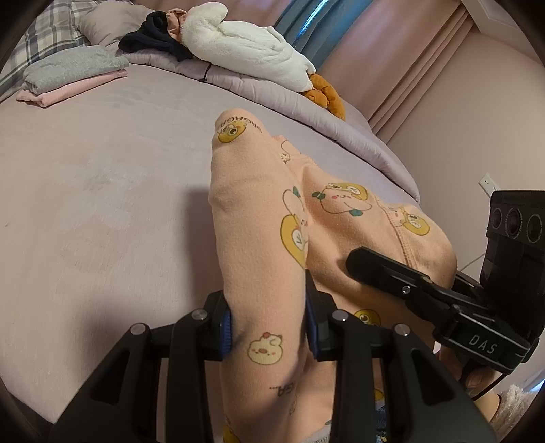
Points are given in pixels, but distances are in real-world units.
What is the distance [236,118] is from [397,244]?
0.137 meters

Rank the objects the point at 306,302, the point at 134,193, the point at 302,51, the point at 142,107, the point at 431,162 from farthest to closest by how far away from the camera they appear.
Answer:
1. the point at 431,162
2. the point at 302,51
3. the point at 142,107
4. the point at 134,193
5. the point at 306,302

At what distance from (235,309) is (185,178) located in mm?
186

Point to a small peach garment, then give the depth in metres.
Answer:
(259,211), 0.096 metres

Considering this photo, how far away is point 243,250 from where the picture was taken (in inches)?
3.53

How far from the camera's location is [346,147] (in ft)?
2.216

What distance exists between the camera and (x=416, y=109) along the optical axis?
1.326 meters

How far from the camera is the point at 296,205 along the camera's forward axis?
0.109m

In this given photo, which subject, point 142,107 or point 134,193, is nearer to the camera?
point 134,193

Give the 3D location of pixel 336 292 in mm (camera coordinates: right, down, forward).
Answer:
(39, 42, 122)

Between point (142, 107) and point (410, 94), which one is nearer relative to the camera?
point (142, 107)

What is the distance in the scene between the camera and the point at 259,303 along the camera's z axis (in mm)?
79

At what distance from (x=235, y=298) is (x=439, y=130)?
1.847 meters

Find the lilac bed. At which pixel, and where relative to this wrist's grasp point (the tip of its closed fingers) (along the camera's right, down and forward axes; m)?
[102, 190], offset (-0.165, -0.067, 0.020)

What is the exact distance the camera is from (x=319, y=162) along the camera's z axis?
0.471 m

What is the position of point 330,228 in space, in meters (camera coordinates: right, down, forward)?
(0.038, 0.003, 0.136)

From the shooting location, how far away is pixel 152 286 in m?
0.131

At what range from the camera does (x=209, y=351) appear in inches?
2.54

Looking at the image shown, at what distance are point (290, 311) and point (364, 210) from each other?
0.298 ft
